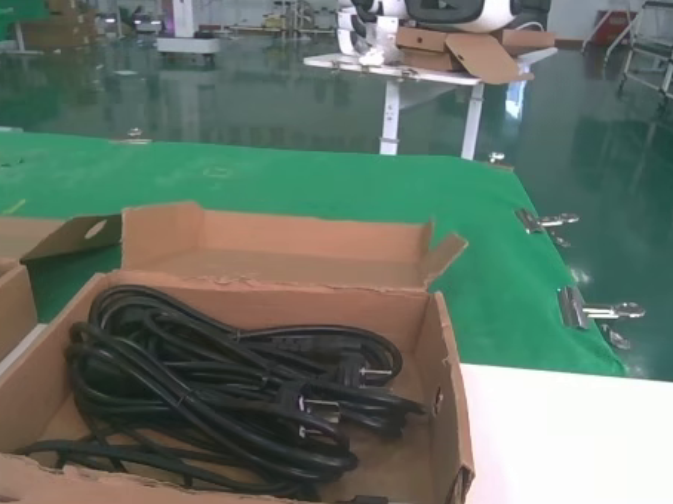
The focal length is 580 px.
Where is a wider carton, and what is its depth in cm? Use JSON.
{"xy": [285, 288], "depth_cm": 42.7}
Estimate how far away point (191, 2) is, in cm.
471.5
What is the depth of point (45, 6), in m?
5.014
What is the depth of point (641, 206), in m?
2.590
